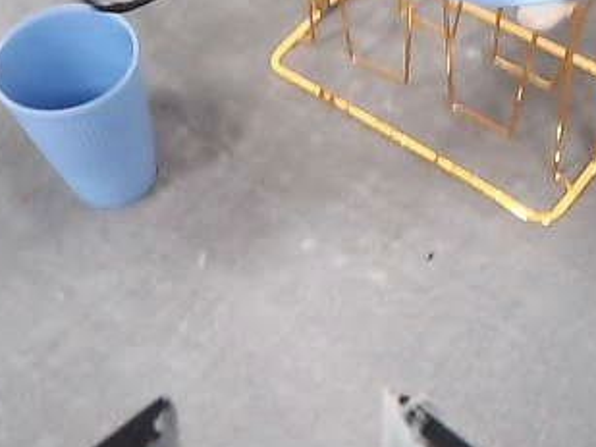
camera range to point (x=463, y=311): 50 cm
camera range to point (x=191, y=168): 57 cm
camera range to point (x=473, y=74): 59 cm
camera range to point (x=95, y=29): 51 cm
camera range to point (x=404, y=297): 50 cm
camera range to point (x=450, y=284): 51 cm
